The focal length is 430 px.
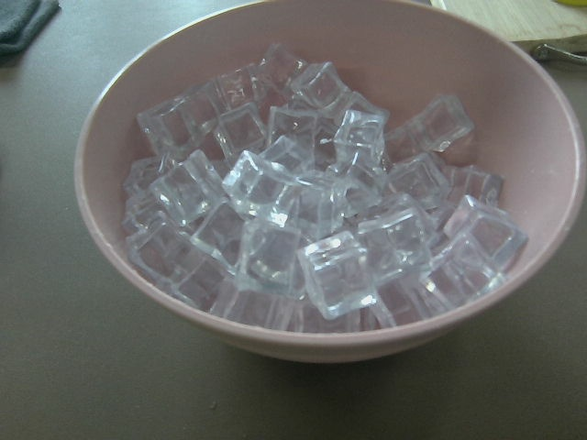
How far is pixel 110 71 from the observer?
14.83 inches

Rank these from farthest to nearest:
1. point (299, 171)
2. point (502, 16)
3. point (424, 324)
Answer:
point (502, 16) → point (299, 171) → point (424, 324)

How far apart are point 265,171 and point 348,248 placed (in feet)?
0.180

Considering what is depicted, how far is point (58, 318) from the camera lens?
0.237 metres

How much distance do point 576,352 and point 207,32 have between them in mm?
249

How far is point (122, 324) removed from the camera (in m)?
0.233

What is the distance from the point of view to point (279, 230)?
0.166 meters

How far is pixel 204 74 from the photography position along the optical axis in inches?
9.18

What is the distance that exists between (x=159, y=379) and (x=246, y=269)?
0.314 ft

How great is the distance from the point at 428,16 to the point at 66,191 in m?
0.253

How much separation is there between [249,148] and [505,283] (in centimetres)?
14.9

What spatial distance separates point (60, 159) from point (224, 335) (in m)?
0.246

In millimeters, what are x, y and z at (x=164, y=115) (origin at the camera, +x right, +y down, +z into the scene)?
(-64, -54, 213)

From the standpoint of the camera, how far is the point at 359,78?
25.9 cm

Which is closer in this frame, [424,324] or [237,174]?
[424,324]

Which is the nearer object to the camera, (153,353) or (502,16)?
(153,353)

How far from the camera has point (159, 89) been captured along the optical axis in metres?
0.217

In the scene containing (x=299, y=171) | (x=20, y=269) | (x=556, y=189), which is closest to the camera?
(x=556, y=189)

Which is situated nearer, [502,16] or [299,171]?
[299,171]

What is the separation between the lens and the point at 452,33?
22.1 cm

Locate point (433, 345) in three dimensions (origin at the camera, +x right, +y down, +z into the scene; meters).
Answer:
(0.071, 0.062, 0.217)

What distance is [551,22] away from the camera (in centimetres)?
35.2

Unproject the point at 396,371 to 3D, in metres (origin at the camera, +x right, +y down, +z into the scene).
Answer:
(0.051, 0.074, 0.210)
